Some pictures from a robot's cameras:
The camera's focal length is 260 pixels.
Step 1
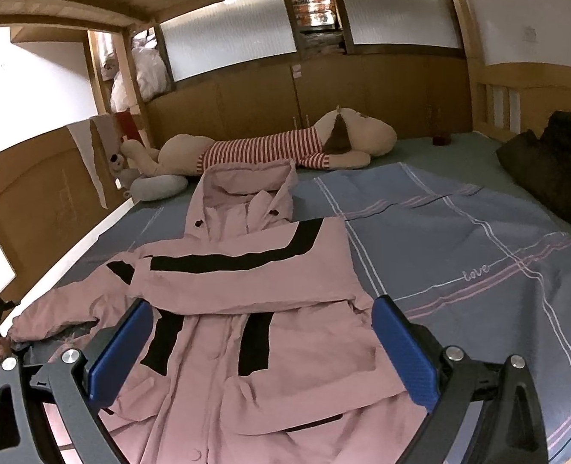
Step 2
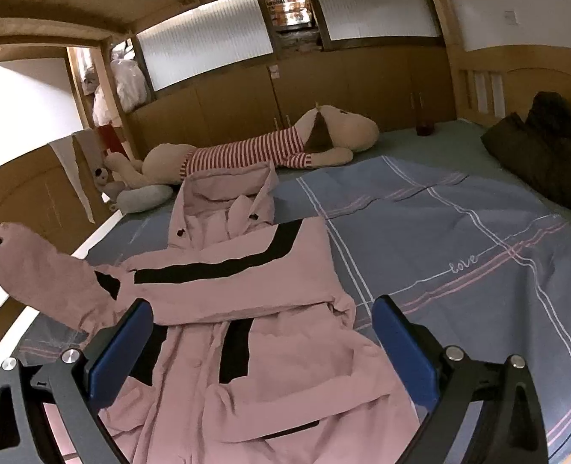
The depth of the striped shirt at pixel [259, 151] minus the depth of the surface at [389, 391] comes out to 837 millimetres.
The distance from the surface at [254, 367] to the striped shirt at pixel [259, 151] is 897 millimetres.
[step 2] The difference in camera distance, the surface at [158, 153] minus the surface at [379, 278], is 652 millimetres.
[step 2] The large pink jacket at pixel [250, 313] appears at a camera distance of 372 millimetres.
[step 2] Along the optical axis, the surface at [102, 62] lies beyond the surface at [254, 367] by 666 millimetres.
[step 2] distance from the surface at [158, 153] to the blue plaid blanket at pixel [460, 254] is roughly 1190 millimetres
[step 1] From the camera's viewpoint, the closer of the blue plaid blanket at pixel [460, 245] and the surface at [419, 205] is the blue plaid blanket at pixel [460, 245].
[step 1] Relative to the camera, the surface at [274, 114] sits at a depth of 1251 millimetres.
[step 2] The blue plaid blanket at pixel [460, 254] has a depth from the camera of 407 millimetres.
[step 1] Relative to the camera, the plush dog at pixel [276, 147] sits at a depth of 1048 millimetres.
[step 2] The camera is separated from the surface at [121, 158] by 1052 millimetres.
